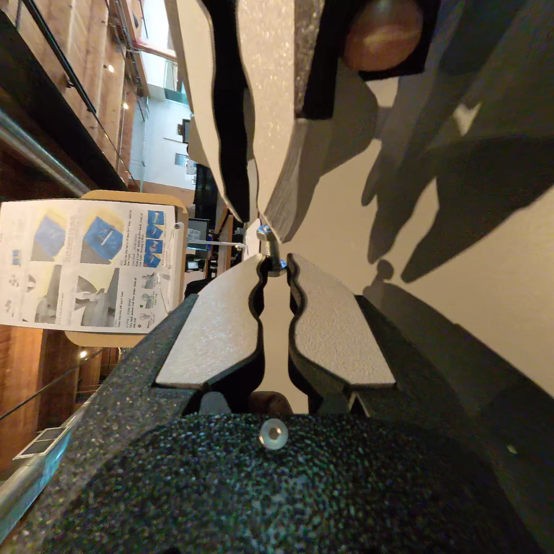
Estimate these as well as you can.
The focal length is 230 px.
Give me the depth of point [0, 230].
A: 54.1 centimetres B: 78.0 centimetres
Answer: A: 54.1 centimetres
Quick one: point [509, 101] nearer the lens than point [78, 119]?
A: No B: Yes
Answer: B: Yes
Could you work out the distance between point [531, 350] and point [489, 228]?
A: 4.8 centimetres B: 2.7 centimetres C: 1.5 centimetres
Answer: A: 4.8 centimetres
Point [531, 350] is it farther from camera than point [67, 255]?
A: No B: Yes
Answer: A: No
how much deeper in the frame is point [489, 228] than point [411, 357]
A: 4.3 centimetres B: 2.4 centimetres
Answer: B: 2.4 centimetres
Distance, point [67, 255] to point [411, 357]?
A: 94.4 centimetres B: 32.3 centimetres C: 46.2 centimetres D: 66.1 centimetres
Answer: D: 66.1 centimetres
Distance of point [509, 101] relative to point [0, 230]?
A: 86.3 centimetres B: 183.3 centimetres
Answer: A: 86.3 centimetres
